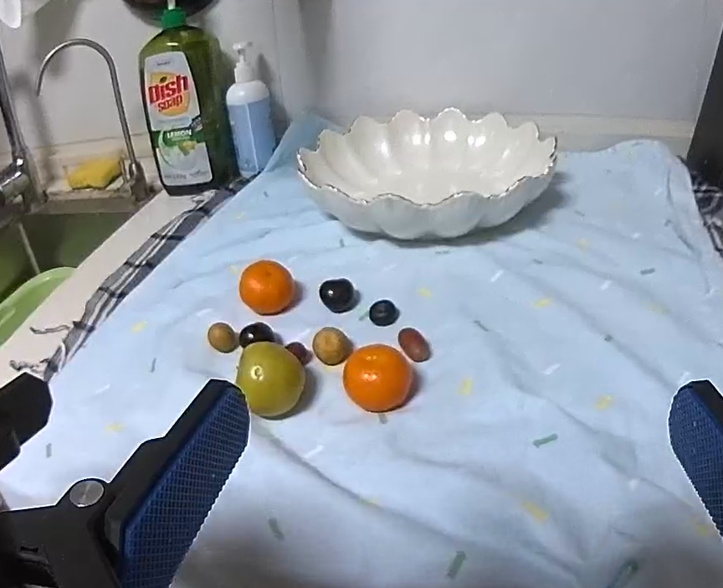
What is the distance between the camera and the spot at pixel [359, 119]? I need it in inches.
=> Roughly 24.9 inches.
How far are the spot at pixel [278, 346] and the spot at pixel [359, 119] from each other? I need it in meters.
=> Around 0.394 meters, point to point.
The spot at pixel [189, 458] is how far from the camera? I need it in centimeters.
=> Roughly 9.2 centimeters from the viewpoint.
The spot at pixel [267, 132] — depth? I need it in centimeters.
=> Approximately 66.6 centimeters.
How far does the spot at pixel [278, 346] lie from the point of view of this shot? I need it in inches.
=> The camera is 13.2 inches from the spot at pixel [278, 346].
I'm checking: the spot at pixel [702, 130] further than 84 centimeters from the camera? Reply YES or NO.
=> NO
